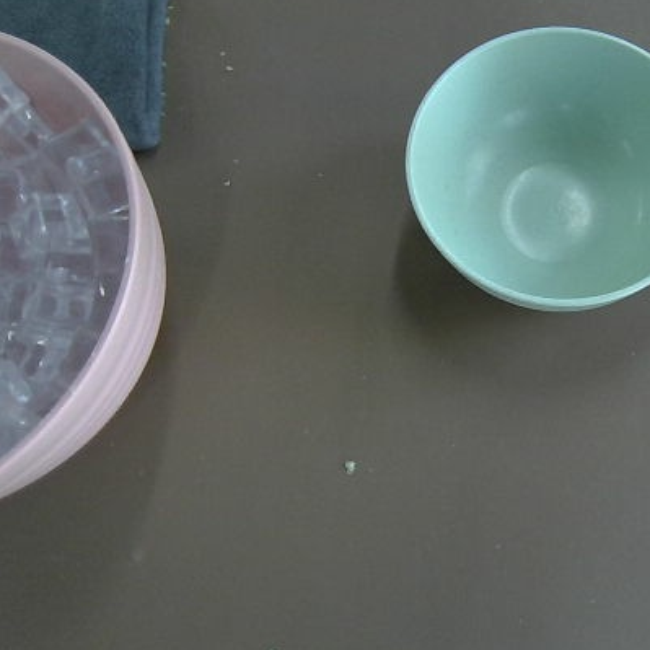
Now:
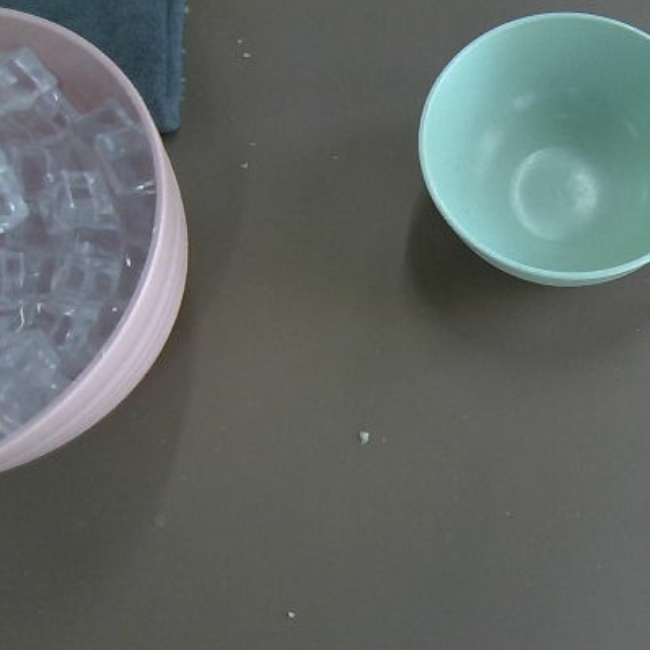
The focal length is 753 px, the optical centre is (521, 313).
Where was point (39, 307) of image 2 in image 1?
[10, 335]
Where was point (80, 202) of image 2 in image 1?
[53, 226]
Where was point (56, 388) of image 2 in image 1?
[26, 425]
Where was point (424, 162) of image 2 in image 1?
[411, 182]
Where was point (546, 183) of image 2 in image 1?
[538, 202]
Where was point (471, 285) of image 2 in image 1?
[461, 308]
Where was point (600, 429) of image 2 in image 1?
[594, 457]
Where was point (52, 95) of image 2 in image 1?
[25, 113]
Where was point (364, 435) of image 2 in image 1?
[350, 465]
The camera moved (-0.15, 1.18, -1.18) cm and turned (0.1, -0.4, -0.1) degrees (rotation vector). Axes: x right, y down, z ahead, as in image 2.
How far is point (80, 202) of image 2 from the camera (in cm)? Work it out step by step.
Same point in image 1: (53, 226)
Lens distortion: small
With the camera's turn undone = (53, 226) rotated by (-0.1, 0.4, 0.1) degrees = (60, 227)
Parallax in y = 227 - 202 = 25 px
Pixels from centre = 227 - 313 = -86 px
Depth = (focal length * move down - pixels from centre * move ahead) / parallax = (753 * 1.18 - (-86) * (-1.18)) / 25 = (888.54 - 101.48) / 25 = 787.06 / 25 = 31.5 cm
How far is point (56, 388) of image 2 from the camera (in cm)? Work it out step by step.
Same point in image 1: (26, 425)
Lens distortion: small
With the camera's turn undone = (26, 425) rotated by (-0.1, 0.4, 0.1) degrees = (33, 425)
Parallax in y = 425 - 388 = 37 px
Pixels from centre = 425 - 313 = 112 px
Depth = (focal length * move down - pixels from centre * move ahead) / parallax = (753 * 1.18 - 112 * (-1.18)) / 37 = (888.54 - (-132.16)) / 37 = 1020.7 / 37 = 27.6 cm
